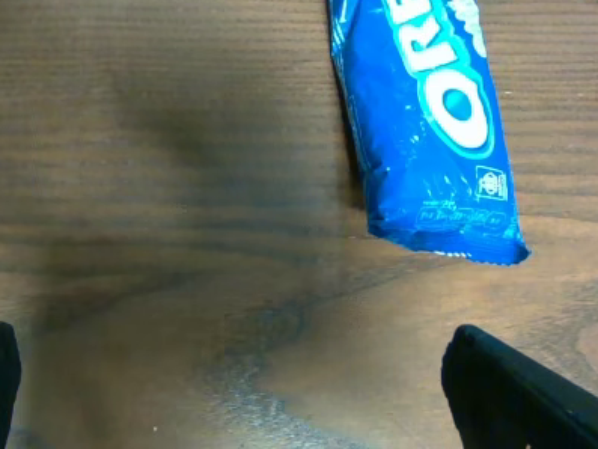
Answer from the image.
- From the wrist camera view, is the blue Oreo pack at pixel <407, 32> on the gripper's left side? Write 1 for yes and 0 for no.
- 0
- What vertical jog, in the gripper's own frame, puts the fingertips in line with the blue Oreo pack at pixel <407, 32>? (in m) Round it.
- 0.04 m up
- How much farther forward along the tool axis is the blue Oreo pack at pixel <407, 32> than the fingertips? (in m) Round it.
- 0.11 m
